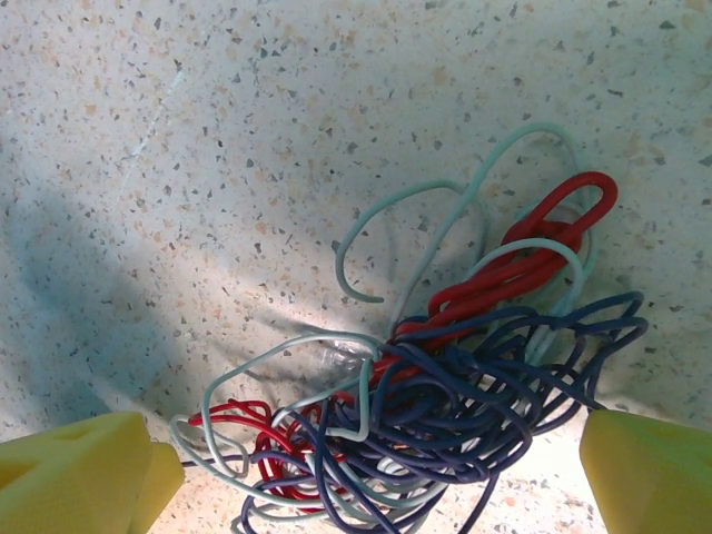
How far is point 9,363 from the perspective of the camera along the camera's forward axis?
0.673ft

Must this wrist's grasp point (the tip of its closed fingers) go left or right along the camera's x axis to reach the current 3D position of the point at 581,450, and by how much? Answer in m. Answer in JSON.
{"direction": "right", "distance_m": 0.048}

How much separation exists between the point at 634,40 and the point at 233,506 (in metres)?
0.19

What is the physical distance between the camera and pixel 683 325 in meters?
0.10

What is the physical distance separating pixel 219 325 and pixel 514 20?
12.5cm

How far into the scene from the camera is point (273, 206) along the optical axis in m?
0.13

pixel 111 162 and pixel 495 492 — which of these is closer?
pixel 495 492

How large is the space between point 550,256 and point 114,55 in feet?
0.51

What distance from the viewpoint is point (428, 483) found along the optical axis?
0.383 ft

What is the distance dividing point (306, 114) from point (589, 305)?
90 mm

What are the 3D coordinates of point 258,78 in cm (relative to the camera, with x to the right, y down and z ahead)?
(-2.9, -5.8, 12.9)

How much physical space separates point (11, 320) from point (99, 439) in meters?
0.17

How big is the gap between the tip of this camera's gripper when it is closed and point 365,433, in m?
0.01

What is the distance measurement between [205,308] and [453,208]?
92mm

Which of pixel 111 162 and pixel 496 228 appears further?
pixel 111 162

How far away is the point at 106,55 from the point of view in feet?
0.49

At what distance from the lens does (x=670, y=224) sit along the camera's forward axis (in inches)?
3.75

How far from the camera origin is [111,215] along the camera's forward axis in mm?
163

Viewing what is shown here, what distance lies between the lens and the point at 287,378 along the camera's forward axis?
0.14 m

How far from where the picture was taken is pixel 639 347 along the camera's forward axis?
102 millimetres

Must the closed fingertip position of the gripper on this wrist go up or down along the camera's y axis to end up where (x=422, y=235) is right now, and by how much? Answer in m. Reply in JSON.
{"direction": "up", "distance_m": 0.044}

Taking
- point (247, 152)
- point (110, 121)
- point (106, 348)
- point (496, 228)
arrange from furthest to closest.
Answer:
1. point (106, 348)
2. point (110, 121)
3. point (247, 152)
4. point (496, 228)

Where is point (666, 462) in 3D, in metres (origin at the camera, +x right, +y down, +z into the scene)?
(0.049, 0.030, 0.069)

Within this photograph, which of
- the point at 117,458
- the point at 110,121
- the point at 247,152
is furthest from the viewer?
the point at 110,121

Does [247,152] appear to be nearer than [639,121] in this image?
No

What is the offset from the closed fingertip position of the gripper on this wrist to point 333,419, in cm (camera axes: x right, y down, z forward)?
(-0.8, 0.4, 2.1)

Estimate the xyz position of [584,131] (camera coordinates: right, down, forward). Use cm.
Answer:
(5.2, -3.2, 9.9)
